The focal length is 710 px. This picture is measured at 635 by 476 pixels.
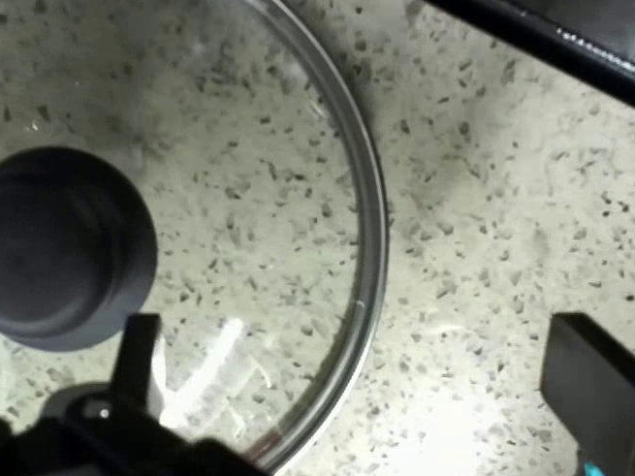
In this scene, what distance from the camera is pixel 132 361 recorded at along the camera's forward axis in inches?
5.07

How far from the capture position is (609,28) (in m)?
0.204

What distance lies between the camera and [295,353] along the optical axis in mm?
231

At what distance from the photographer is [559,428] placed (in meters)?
0.240

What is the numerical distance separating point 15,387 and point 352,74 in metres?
0.149

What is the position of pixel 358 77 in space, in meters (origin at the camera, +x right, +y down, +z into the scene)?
(0.012, -0.050, 0.228)

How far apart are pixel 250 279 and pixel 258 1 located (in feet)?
0.285

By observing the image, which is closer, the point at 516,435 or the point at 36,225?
the point at 36,225

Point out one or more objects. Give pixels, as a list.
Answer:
- flat-lying glass lid (75,204)

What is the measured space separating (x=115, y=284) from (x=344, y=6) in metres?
0.113

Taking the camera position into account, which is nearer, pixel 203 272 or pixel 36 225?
pixel 36 225

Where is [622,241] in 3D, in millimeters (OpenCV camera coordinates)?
(95, 2, 238)

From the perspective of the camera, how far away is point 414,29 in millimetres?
228

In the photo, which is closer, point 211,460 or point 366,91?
point 211,460

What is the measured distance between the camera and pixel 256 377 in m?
0.231

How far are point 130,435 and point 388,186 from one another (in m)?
0.144

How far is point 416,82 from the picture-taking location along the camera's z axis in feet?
0.753

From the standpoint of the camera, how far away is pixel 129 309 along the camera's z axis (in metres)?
0.191
